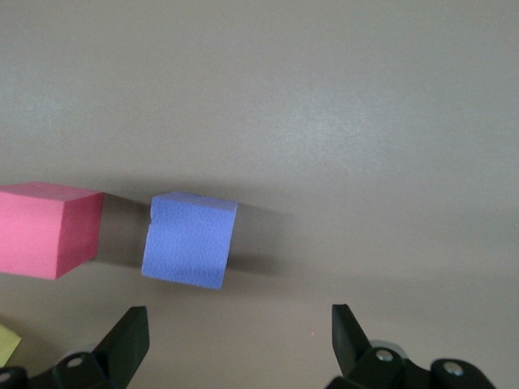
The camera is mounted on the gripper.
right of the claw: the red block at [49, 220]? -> Nope
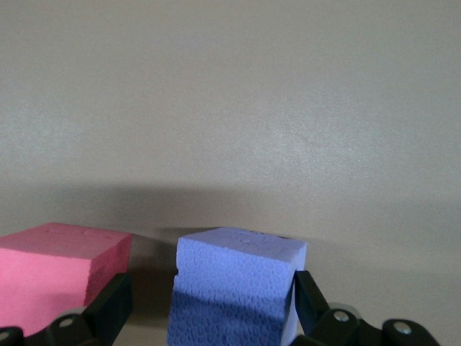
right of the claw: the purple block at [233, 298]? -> Yep
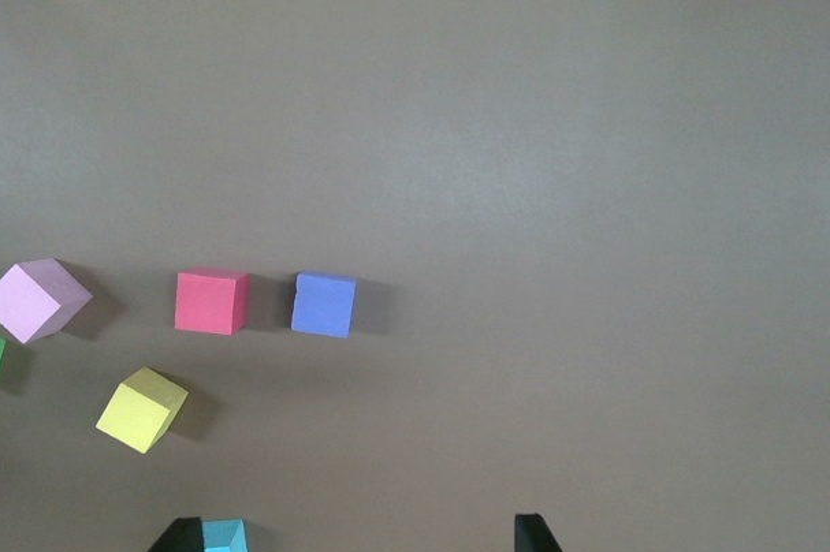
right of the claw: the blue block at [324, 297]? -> Nope
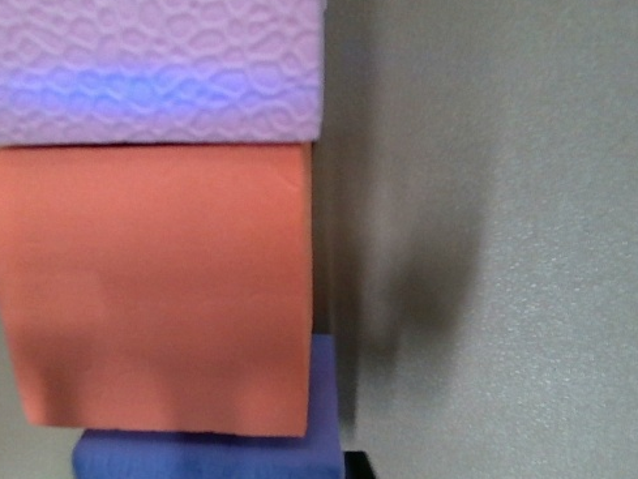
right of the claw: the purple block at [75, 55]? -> Nope
